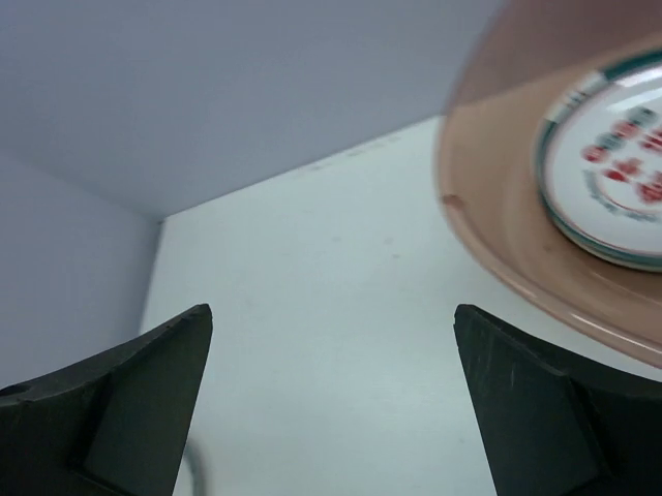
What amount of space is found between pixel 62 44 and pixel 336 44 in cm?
35.9

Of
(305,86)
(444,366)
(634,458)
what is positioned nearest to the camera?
(634,458)

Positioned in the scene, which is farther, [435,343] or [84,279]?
[84,279]

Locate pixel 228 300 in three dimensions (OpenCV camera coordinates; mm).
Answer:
(-184, 84, 692)

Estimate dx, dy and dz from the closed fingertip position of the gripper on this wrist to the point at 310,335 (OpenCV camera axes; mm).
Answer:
(-33, 94, 418)

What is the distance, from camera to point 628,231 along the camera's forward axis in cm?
34.0

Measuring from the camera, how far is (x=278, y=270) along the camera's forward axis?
0.650m

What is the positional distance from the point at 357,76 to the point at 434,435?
0.447 m

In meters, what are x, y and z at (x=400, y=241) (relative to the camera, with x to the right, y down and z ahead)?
(0.085, -0.013, 0.537)

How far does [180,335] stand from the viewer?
12.1 centimetres

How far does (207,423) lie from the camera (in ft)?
2.019

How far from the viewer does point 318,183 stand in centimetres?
67.0

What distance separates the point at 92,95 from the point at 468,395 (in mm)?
655

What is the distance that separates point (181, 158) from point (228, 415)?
1.453ft

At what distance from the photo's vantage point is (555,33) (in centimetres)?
40.3

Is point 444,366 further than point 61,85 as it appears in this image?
No

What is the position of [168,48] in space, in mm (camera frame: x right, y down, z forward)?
(-216, -261, 517)

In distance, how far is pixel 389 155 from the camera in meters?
0.606

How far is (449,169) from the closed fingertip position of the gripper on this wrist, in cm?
24.6

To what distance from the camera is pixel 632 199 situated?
13.63 inches

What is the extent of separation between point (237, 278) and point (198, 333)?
57.6 cm

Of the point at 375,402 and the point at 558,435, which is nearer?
the point at 558,435

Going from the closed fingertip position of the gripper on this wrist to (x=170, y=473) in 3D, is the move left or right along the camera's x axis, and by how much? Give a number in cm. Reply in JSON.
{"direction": "left", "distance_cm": 4.5}

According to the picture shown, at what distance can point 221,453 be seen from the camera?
579 millimetres

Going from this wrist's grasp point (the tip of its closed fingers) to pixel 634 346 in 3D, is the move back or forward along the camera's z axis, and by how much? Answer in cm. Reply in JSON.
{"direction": "forward", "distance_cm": 9.0}

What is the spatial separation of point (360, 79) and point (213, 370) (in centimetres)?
49.2

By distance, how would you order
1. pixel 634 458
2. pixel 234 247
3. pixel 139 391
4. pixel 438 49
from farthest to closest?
1. pixel 234 247
2. pixel 438 49
3. pixel 139 391
4. pixel 634 458
